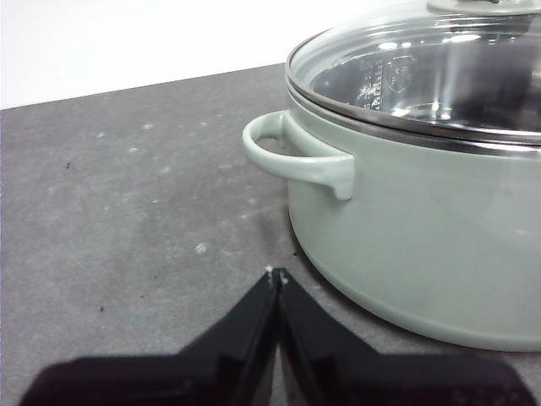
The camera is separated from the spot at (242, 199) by 38.1 centimetres.
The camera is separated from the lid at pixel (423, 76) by 32.9 centimetres.
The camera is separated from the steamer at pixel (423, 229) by 17.7 centimetres.
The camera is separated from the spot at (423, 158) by 15.9 centimetres.
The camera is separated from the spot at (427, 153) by 15.7 centimetres.
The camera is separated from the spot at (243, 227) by 34.4 centimetres.
